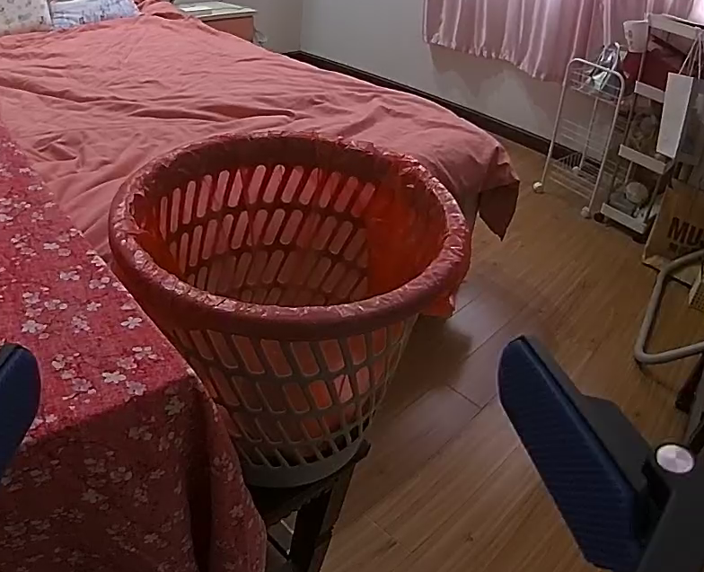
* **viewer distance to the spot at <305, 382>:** 0.37 m
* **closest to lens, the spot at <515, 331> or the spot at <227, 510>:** the spot at <227, 510>
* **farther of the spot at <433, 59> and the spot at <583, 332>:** the spot at <433, 59>
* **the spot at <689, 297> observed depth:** 1.60 m
